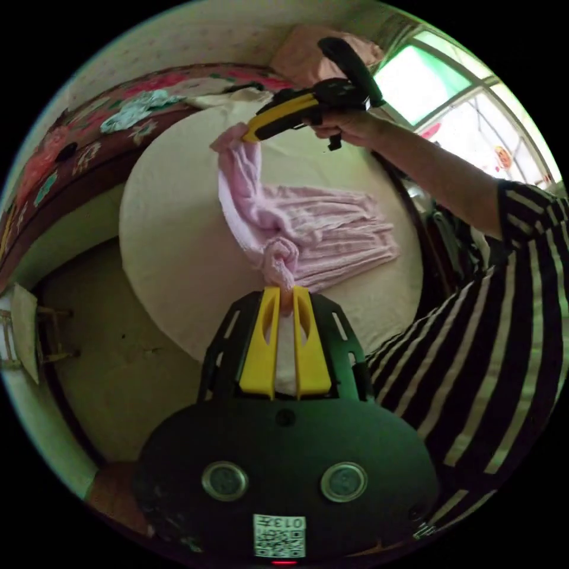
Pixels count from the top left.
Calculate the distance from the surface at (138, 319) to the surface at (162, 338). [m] ~0.20 m
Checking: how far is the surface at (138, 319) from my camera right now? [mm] Roughly 768 mm from the viewpoint.
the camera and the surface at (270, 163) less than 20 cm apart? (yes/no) no
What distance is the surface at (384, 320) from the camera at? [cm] Looks like 43 cm.
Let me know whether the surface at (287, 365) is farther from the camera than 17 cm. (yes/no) yes
